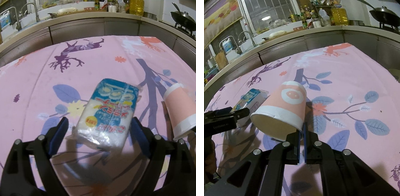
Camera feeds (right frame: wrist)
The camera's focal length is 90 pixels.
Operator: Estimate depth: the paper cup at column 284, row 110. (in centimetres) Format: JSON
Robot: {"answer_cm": 10.8}
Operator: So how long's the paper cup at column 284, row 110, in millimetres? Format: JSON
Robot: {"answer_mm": 100}
